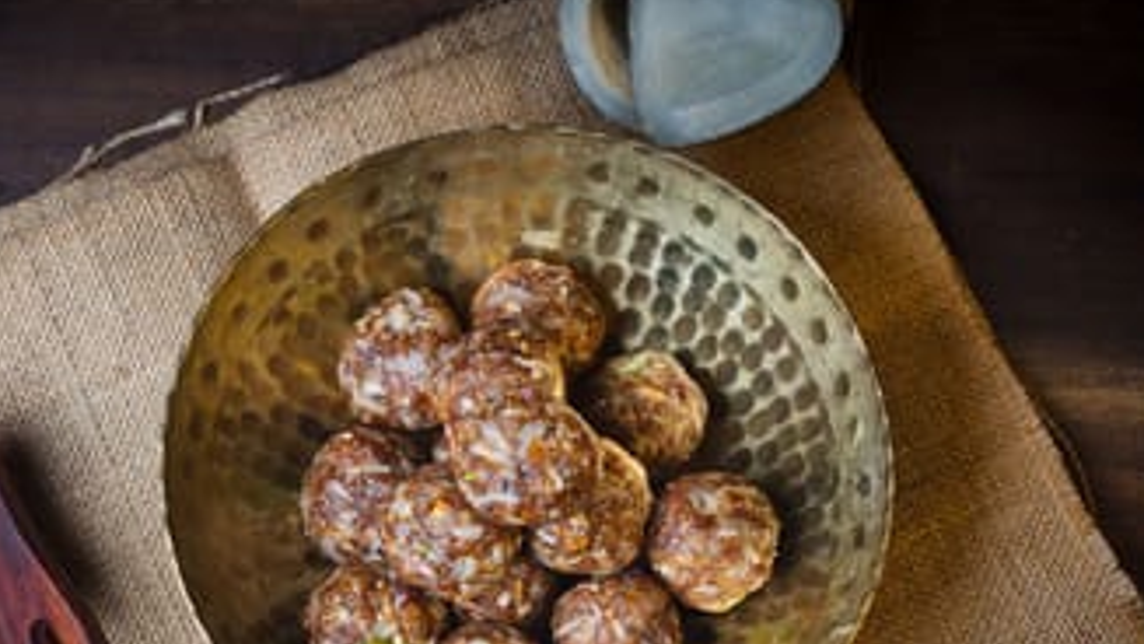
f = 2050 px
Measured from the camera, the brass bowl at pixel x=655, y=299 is 656 mm away.
